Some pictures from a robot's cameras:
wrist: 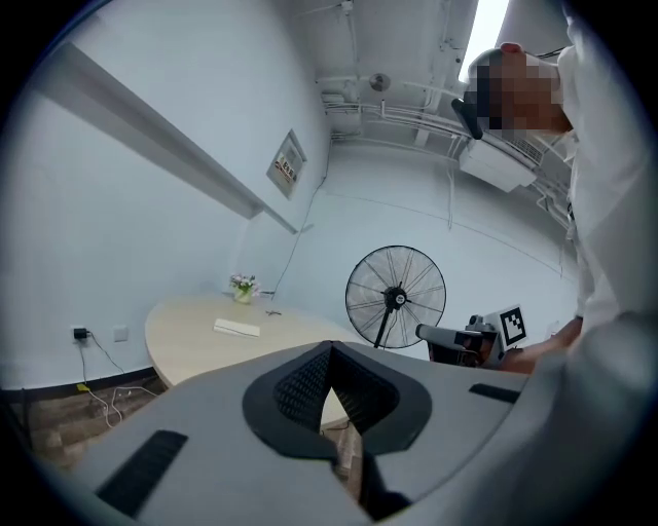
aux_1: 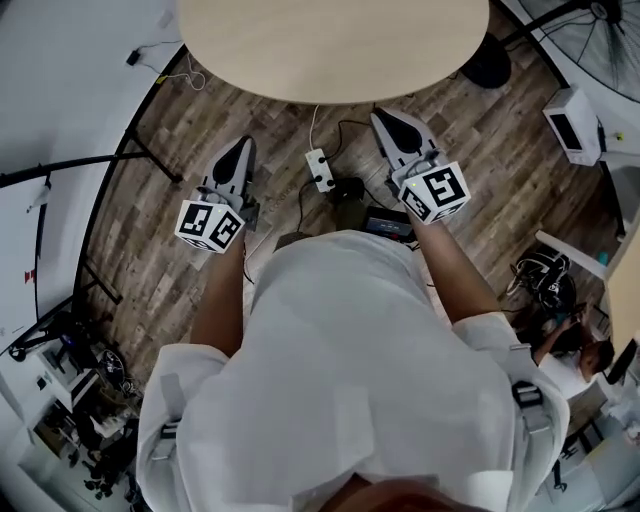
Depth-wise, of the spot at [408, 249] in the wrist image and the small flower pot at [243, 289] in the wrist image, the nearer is the small flower pot at [243, 289] in the wrist image.
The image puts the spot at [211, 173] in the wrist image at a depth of 31.4 in.
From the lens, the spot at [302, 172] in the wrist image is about 62.7 in away.
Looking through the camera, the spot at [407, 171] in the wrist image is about 71.9 in away.
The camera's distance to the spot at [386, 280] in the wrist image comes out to 46.1 in.
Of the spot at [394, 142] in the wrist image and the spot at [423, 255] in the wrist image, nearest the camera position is the spot at [423, 255] in the wrist image.
